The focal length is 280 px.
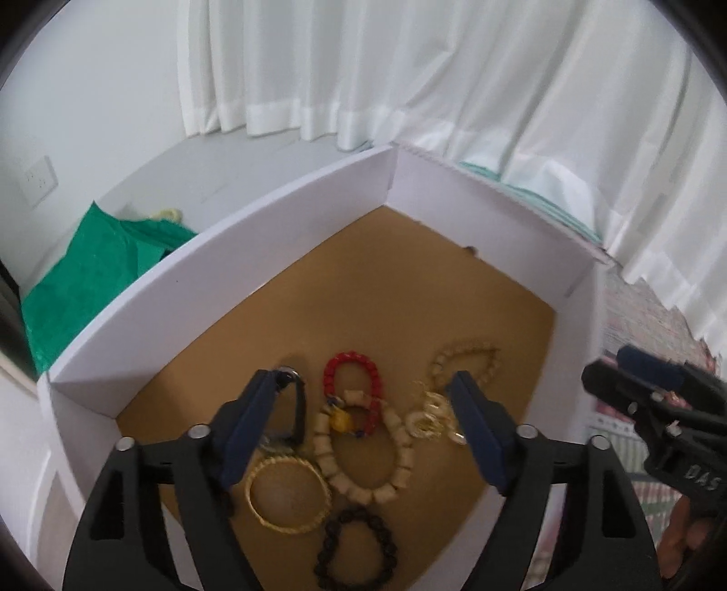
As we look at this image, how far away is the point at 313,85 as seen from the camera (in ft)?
1.45

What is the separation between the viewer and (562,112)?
312 millimetres

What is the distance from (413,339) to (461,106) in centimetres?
42.6

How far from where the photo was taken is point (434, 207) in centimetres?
34.1

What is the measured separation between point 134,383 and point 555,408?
35.7 cm

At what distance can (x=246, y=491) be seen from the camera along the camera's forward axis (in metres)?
0.16

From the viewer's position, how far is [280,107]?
52.2cm

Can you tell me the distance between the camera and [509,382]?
9.34 inches

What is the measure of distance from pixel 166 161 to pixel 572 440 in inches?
33.12

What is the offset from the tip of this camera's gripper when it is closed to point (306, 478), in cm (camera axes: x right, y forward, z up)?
(-4.0, 4.6, -9.7)

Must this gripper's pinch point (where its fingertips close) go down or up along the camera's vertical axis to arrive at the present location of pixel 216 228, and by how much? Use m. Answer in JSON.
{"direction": "up", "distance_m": 0.092}

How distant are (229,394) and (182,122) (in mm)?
785

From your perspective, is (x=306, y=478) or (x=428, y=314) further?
(x=428, y=314)

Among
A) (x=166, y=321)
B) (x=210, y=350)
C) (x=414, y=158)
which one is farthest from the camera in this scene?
(x=414, y=158)

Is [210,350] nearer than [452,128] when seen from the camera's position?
Yes

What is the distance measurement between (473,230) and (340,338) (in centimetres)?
21.1

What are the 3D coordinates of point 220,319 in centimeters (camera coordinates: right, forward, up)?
(-13.9, 25.2, -1.8)

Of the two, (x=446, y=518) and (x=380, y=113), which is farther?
(x=380, y=113)

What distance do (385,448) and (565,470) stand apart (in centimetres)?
16.1

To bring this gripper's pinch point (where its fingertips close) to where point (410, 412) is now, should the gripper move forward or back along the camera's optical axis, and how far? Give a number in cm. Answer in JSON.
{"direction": "forward", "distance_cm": 8.7}

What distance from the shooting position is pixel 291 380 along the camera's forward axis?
0.21 m

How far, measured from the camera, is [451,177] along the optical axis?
299 mm

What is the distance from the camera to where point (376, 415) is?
20.6 centimetres

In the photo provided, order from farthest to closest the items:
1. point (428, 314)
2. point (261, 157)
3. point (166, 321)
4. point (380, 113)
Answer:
point (261, 157)
point (380, 113)
point (428, 314)
point (166, 321)

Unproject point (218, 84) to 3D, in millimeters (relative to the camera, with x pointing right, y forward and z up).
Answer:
(-358, 479, 544)

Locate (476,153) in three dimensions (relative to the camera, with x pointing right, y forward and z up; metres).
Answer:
(0.231, 0.470, 0.293)

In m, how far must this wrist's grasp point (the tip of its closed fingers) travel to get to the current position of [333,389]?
0.10
